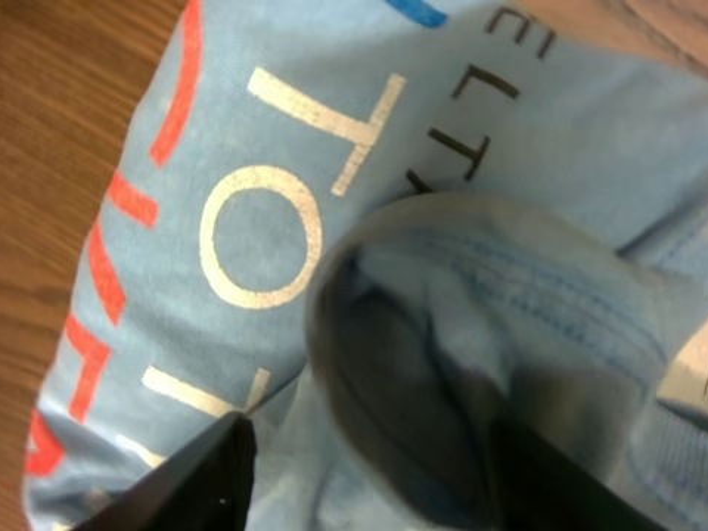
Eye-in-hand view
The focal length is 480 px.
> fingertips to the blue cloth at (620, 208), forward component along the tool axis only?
About 3.1 cm, forward only.
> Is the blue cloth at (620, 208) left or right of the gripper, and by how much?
Just about 5.7 cm right.
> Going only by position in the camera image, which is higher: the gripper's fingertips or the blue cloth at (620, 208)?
The blue cloth at (620, 208) is higher in the camera image.
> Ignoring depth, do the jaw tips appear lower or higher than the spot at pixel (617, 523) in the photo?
The jaw tips are higher in the photo.
